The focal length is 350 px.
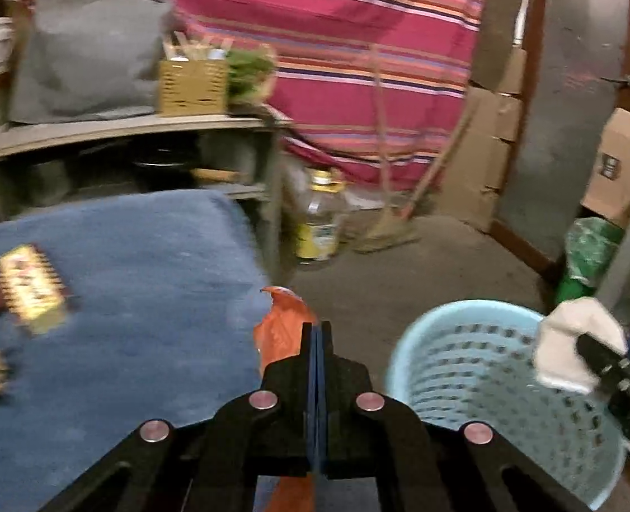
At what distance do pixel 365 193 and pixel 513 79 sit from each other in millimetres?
915

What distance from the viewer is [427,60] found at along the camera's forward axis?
1.235 meters

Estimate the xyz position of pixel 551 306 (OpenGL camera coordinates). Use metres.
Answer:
(0.979, -0.214, -1.180)

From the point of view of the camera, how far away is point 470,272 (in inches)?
51.86

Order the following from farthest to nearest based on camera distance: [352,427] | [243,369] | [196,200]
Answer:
[196,200] > [243,369] > [352,427]

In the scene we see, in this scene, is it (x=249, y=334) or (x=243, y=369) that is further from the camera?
(x=249, y=334)

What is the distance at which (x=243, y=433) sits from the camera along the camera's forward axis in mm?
67

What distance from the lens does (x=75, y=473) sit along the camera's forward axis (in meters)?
0.145

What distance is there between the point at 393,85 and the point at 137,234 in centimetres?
123.1

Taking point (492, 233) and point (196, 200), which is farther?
point (492, 233)

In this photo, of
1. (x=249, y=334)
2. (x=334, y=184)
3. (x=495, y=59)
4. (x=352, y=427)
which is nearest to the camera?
(x=352, y=427)

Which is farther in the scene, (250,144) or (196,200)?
(250,144)

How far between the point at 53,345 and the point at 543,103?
1.720m

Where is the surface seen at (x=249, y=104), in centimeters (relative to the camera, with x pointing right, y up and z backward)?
(-17.0, 38.8, -82.0)

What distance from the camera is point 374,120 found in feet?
4.259

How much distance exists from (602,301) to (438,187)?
1.117 metres

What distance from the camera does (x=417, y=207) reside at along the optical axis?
1605 millimetres

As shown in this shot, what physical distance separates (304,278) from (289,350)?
3.370ft

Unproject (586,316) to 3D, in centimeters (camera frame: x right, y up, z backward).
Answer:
(19.4, -4.5, -18.8)

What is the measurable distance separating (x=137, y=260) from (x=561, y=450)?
50.1 centimetres

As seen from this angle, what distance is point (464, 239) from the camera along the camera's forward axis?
1536mm

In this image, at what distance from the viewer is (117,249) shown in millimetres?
331

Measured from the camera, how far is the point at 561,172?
3.858 feet
